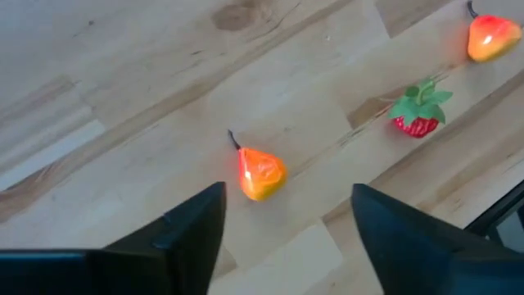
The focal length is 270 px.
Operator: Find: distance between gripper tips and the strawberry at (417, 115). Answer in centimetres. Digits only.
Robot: 13.5
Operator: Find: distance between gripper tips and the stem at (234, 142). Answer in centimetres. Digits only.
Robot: 8.5
